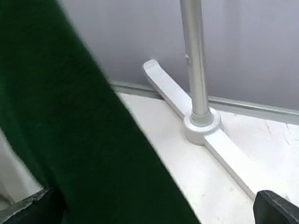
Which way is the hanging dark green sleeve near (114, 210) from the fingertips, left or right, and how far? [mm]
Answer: left: 18mm
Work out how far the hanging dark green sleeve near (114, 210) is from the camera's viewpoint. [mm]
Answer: 152mm
